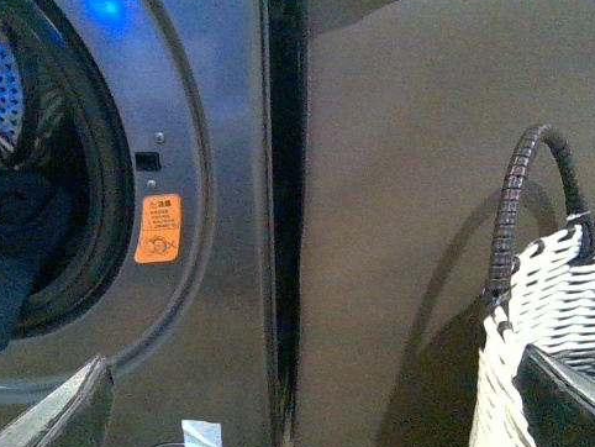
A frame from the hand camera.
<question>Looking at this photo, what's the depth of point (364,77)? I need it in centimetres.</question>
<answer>34.7 centimetres</answer>
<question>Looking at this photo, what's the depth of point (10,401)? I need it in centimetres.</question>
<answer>48.5 centimetres</answer>
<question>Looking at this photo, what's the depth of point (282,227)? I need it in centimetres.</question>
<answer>40.9 centimetres</answer>
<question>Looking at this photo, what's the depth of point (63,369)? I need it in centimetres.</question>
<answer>46.4 centimetres</answer>
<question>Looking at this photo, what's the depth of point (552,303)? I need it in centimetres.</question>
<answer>37.6 centimetres</answer>
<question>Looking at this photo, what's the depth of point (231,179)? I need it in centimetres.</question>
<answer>36.1 centimetres</answer>
